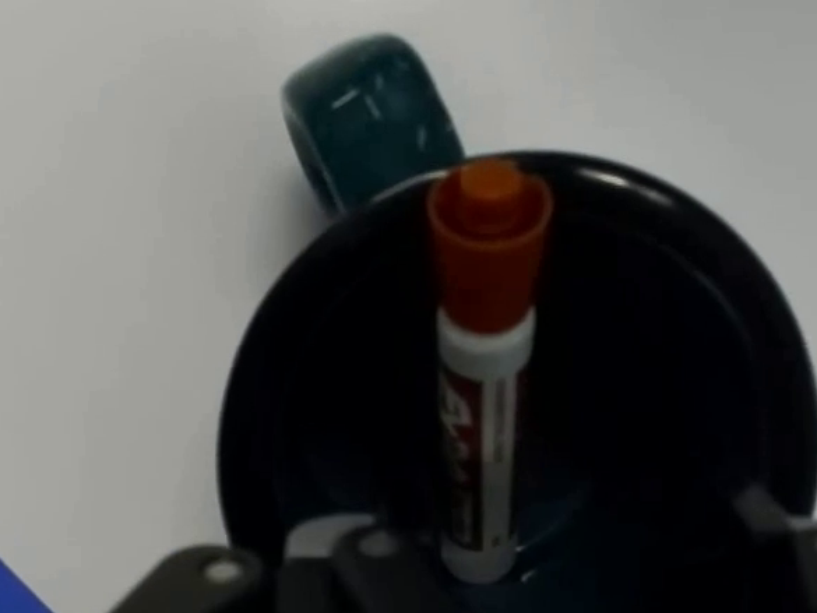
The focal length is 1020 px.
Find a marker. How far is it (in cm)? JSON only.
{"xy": [489, 201], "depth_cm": 15.1}
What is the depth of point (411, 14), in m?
0.251
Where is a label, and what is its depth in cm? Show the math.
Position in the image: (476, 408)
Edge pixels: (445, 459), (514, 462)
Size in pixels = √((514 - 445)² + (462 - 459)²) = 69 px
Actual size ≈ 1.3 cm
Distance from the camera = focal length × actual size / size in pixels = 1020 × 1.3 / 69 = 19.2 cm
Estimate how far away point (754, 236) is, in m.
0.259
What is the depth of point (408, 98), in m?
0.181
